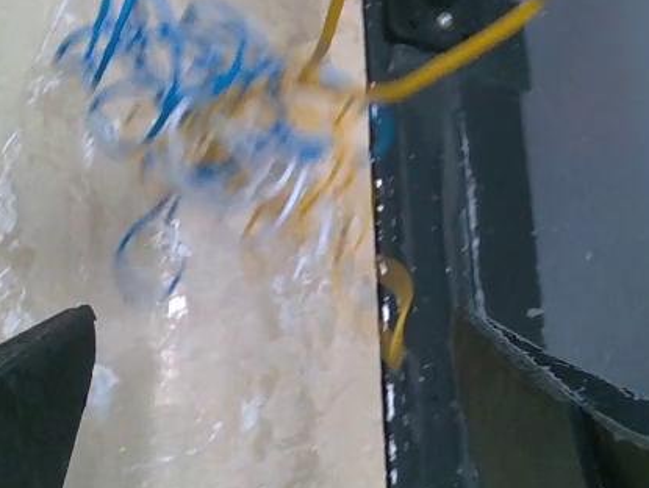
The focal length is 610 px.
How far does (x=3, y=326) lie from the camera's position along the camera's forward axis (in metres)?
0.239

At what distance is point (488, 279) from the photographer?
1.170 ft

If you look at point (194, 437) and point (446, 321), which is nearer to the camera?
point (194, 437)

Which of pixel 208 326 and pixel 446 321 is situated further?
pixel 446 321

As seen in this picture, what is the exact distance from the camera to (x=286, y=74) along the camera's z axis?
32.5 cm

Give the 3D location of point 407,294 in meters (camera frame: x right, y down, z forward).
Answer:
(0.044, 0.027, 0.332)

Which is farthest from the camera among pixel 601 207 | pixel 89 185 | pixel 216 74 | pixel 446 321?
pixel 601 207

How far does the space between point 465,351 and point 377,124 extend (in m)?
0.225

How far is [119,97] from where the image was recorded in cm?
27.8

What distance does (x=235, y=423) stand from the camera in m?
0.277

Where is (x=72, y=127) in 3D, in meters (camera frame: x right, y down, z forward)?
(-0.112, -0.052, 0.266)

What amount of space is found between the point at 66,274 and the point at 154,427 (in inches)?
2.96

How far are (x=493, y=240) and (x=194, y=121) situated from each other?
186 mm

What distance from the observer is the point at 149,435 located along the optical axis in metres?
0.258

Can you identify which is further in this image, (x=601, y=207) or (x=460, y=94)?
(x=601, y=207)

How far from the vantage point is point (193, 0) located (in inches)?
12.03

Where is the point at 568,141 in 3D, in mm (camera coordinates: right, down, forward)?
(164, -69, 414)

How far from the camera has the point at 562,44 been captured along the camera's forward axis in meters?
0.432

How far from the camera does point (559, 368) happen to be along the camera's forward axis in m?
0.107

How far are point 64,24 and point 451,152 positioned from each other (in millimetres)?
220

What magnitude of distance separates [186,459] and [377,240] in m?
0.147

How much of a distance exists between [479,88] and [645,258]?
6.64 inches

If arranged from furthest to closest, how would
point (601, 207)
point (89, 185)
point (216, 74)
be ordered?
point (601, 207) → point (216, 74) → point (89, 185)
